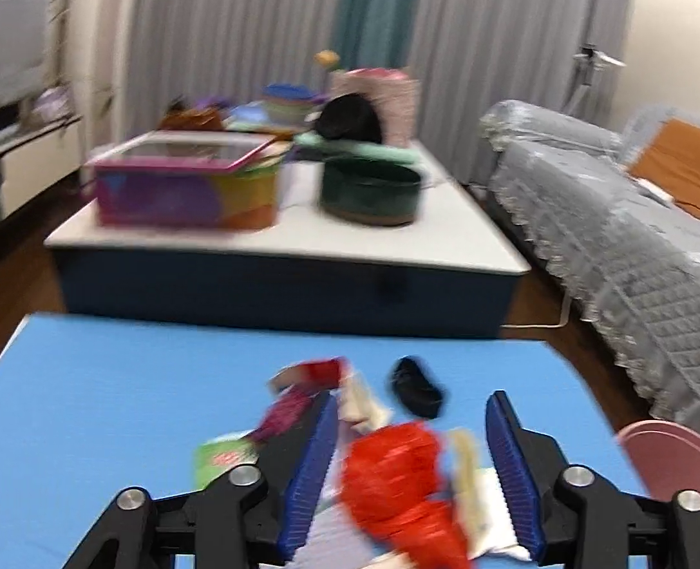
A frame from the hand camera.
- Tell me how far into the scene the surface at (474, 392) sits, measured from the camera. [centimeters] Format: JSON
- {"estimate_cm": 39.5}
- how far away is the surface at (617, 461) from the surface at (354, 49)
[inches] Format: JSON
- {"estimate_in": 83.4}
